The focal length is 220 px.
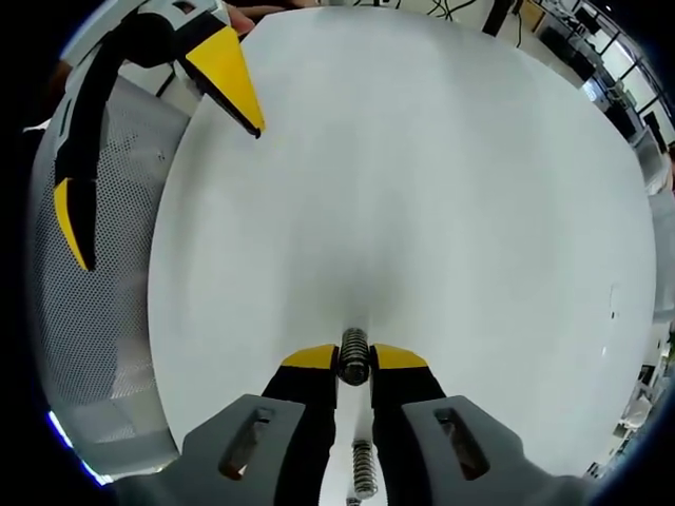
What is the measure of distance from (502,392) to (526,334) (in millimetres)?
55

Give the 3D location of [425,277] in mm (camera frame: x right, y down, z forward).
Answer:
(54, 20, 146)

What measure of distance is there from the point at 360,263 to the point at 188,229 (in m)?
0.15

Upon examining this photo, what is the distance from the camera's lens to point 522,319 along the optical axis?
139mm

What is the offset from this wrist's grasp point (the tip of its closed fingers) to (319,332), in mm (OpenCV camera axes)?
(-23, -6, 17)

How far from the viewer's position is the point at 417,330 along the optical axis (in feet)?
0.46

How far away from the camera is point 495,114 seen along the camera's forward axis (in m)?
0.17

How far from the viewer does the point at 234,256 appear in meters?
0.15

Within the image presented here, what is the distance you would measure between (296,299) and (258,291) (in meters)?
0.03

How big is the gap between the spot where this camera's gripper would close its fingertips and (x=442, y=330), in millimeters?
65

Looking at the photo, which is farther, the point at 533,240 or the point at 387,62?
the point at 387,62

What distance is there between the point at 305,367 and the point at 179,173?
0.21m

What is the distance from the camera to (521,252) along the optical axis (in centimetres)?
14.7

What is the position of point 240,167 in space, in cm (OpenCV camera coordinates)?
(-8.7, -6.8, 16.3)

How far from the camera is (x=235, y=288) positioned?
0.486 ft

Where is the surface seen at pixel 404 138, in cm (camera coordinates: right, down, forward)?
(4.7, -8.9, 16.3)

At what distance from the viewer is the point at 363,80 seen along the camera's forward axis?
175 millimetres

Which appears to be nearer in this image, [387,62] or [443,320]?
[443,320]

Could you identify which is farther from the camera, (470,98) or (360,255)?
(470,98)

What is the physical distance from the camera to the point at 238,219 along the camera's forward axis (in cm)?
15.6

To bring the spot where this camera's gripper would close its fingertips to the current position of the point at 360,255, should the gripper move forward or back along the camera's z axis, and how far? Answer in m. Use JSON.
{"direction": "forward", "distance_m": 0.024}

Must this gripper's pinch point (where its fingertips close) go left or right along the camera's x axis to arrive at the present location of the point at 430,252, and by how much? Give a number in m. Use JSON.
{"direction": "right", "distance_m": 0.054}

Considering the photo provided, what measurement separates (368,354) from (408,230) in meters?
0.09

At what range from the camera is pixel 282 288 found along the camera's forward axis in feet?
0.48

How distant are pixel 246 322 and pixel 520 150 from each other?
29.4 cm
